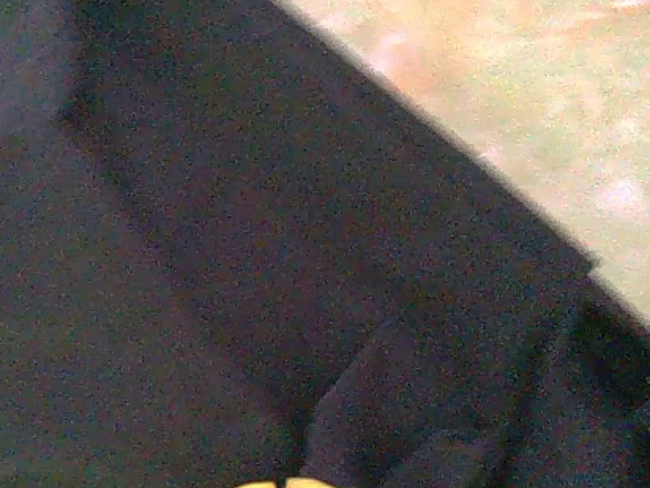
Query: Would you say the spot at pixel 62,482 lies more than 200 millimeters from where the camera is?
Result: No.
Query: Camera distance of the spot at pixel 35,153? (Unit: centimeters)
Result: 15.8 centimeters.
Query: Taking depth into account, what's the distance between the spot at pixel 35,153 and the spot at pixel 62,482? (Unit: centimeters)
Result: 8.4 centimeters.
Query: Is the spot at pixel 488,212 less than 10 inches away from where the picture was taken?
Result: Yes.
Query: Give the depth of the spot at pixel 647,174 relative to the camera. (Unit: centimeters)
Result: 27.8 centimeters.
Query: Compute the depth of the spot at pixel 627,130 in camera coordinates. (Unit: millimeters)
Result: 287 millimeters.
